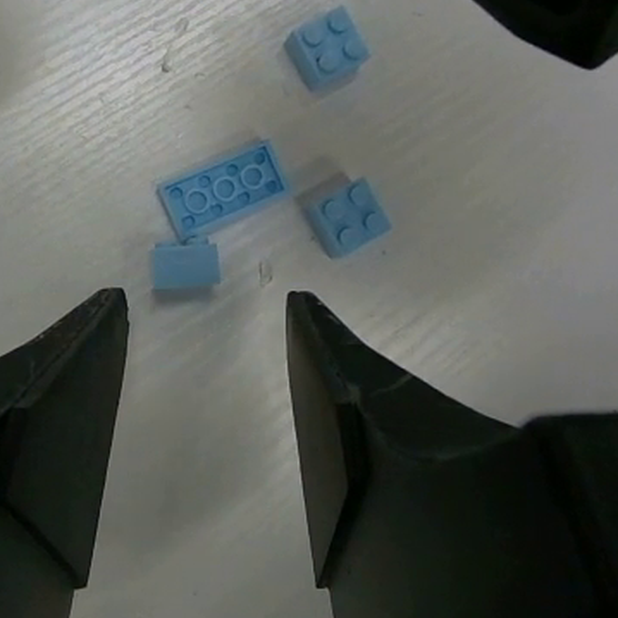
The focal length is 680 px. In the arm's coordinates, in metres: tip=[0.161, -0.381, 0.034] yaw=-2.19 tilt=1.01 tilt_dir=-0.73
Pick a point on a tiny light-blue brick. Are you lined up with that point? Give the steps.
Tiny light-blue brick: at (327, 50)
Where the gripper would land if it went straight down: (202, 307)
Error right in the image ~ 0.033 m
Error up in the image ~ 0.066 m
Image right, in the arm's axes = (cos(yaw), sin(yaw)) = (cos(-2.19), sin(-2.19)) = (-0.580, -0.814)
Image up, in the arm's axes = (-sin(yaw), cos(yaw)) = (0.814, -0.580)
Move = error right * image right + error up * image up = 0.033 * (-0.580, -0.814) + 0.066 * (0.814, -0.580) = (0.035, -0.065) m
Goal = tip + move = (0.161, -0.381) + (0.035, -0.065) = (0.196, -0.446) m
Distance to move = sqrt(0.035**2 + (-0.065)**2) = 0.074 m
Lined up (within 0.02 m)? 0.074 >= 0.02, so no
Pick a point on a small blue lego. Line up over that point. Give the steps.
Small blue lego: at (205, 198)
Where the gripper would land if it went straight down: (202, 307)
Error right in the image ~ 0.001 m
Error up in the image ~ 0.028 m
Image right, in the arm's axes = (cos(yaw), sin(yaw)) = (cos(-2.19), sin(-2.19)) = (-0.580, -0.814)
Image up, in the arm's axes = (-sin(yaw), cos(yaw)) = (0.814, -0.580)
Move = error right * image right + error up * image up = 0.001 * (-0.580, -0.814) + 0.028 * (0.814, -0.580) = (0.022, -0.017) m
Goal = tip + move = (0.161, -0.381) + (0.022, -0.017) = (0.183, -0.398) m
Distance to move = sqrt(0.022**2 + (-0.017)**2) = 0.028 m
Lined up already (within 0.02 m)? 0.028 >= 0.02, so no
